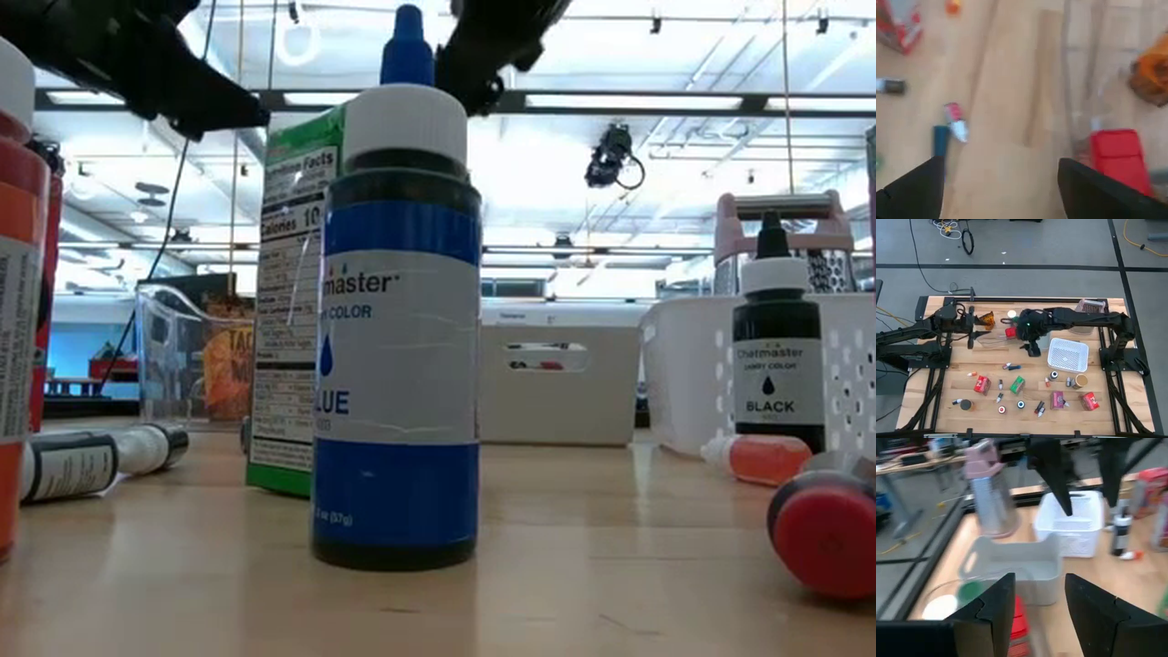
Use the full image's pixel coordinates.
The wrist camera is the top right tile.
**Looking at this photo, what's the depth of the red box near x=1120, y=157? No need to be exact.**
26 centimeters.

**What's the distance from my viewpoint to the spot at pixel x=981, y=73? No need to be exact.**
35 centimeters.

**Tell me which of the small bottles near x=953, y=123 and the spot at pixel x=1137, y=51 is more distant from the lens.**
The spot at pixel x=1137, y=51.

